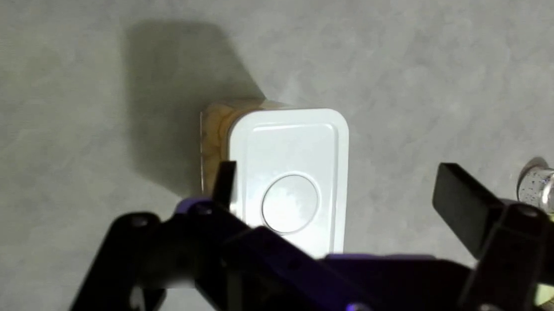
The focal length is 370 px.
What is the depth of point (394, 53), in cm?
50.6
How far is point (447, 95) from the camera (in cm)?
55.3
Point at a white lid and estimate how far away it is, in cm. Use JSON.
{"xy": [287, 142], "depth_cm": 29.1}
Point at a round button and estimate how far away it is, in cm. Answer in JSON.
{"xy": [289, 204], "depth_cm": 30.1}
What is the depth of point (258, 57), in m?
0.438
